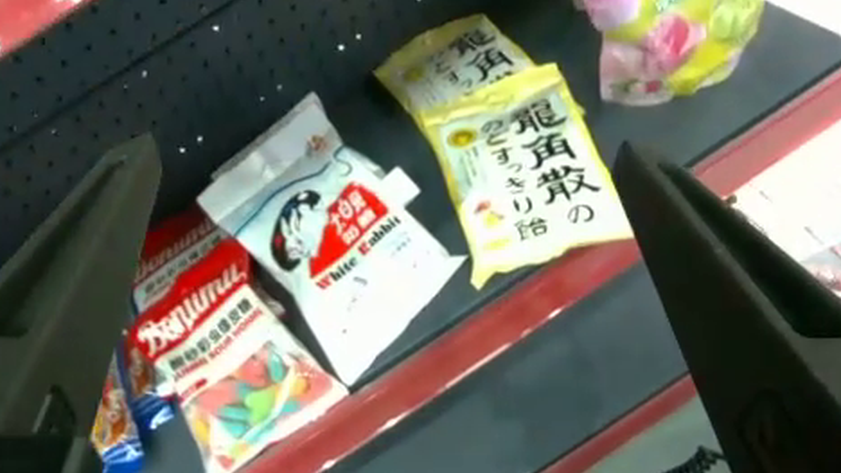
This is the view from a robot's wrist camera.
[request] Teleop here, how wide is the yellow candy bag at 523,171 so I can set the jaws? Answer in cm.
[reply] Best guess: 12.3 centimetres.
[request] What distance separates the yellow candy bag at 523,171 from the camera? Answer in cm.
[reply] 49.9 centimetres, roughly.
